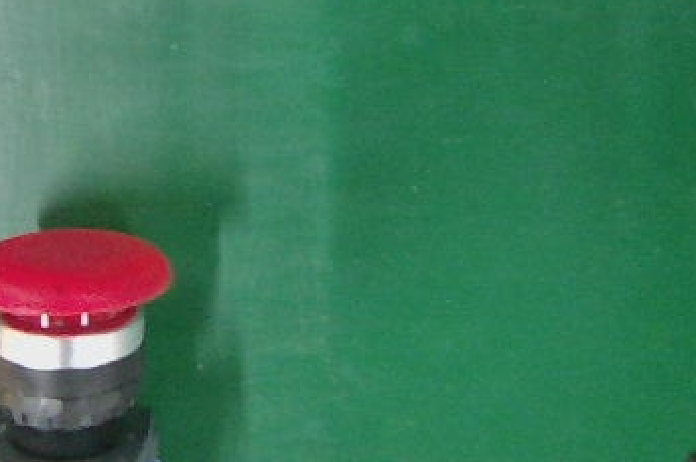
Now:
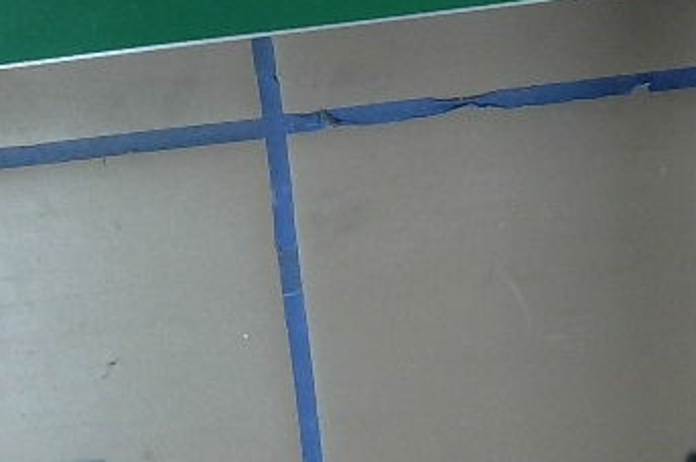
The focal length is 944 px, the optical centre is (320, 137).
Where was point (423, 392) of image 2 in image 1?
out of view
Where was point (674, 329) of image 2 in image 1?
out of view
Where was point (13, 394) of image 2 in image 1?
out of view
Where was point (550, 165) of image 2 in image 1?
out of view
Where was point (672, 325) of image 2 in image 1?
out of view
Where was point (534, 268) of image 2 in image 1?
out of view
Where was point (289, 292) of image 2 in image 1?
out of view
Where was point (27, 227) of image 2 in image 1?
out of view
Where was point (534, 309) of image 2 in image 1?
out of view
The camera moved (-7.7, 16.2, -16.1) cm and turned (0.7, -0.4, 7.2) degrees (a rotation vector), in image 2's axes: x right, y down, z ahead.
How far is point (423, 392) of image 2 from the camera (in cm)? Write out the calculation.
Match in image 1: out of view, so can't triangulate
Depth by eye: about 47.6 cm
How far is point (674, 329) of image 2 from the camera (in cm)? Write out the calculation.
Match in image 1: out of view, so can't triangulate
Depth by eye: about 47.4 cm
